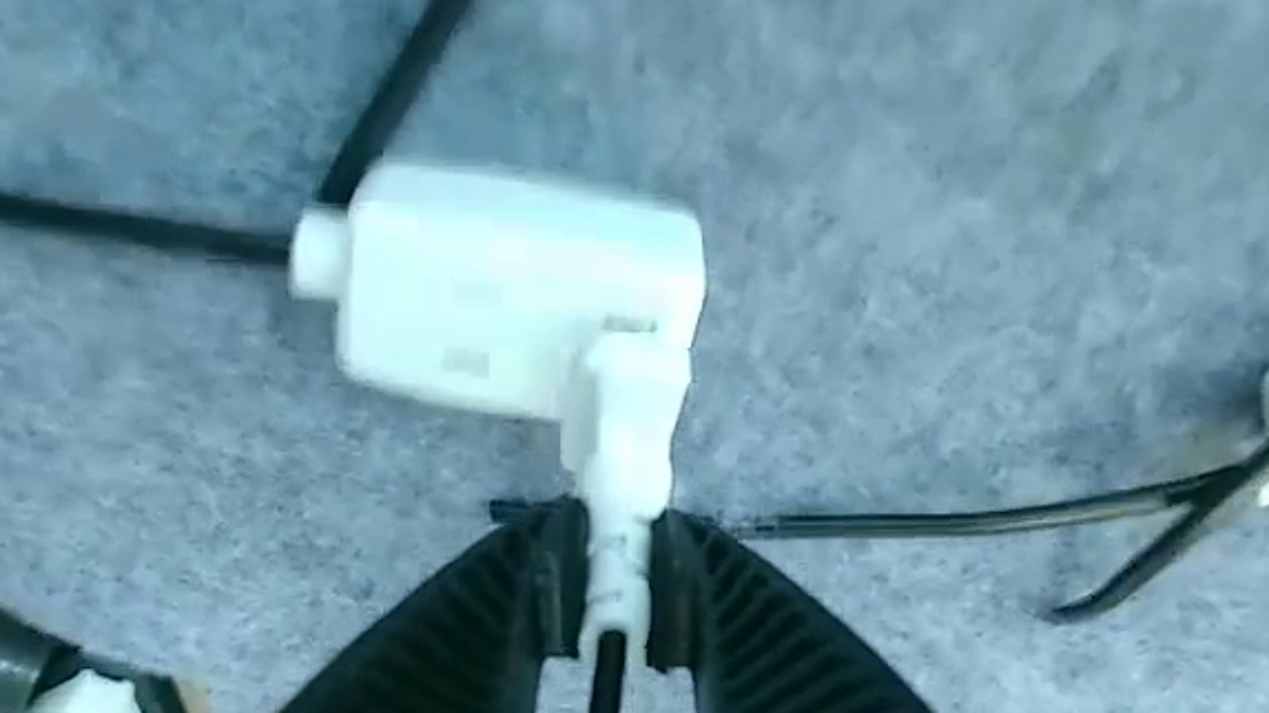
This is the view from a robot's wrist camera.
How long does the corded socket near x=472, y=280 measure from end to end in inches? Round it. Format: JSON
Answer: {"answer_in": 2}
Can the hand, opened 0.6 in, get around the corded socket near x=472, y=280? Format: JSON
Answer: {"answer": false}
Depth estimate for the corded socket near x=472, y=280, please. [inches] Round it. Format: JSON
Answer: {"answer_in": 5}
